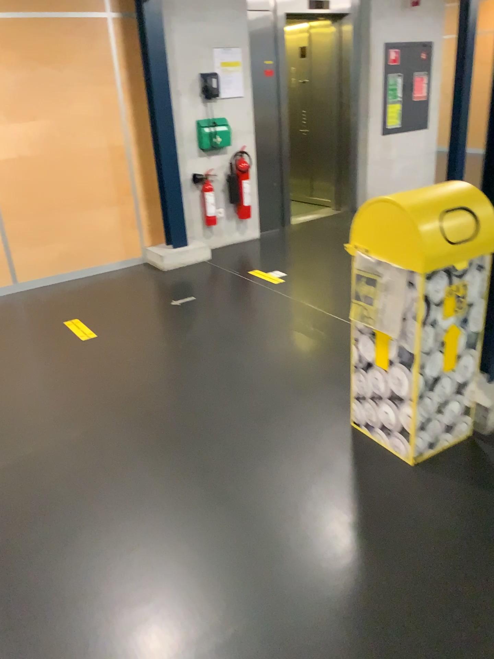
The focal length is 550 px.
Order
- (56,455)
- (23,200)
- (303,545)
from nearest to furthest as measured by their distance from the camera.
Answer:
(303,545) < (56,455) < (23,200)

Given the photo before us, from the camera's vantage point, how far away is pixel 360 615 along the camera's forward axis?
63.7 inches

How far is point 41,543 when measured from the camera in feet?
6.43

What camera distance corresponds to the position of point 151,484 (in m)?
2.23

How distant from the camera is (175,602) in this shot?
1.70 metres

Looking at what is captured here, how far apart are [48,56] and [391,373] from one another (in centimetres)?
370

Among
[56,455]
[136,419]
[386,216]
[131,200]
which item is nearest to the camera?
[386,216]

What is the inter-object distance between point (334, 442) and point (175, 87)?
12.0 feet

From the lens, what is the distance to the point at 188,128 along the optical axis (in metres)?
4.95

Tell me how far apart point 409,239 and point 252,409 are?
1.19 metres

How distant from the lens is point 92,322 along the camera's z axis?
387 centimetres

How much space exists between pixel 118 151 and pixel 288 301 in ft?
6.90

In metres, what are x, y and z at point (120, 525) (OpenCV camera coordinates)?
(-0.46, 0.75, 2.02)

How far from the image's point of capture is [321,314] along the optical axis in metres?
3.72

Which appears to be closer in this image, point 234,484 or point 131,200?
point 234,484

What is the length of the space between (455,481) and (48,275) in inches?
148

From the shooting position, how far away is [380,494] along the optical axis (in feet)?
6.85

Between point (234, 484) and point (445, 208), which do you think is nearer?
point (445, 208)

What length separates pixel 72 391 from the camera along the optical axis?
2984 millimetres

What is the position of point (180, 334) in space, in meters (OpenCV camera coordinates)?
(-0.43, 0.08, 3.58)

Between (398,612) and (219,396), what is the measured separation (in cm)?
144

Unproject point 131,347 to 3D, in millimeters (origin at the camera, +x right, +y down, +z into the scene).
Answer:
(-725, 160, 3453)

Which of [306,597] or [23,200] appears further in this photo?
[23,200]
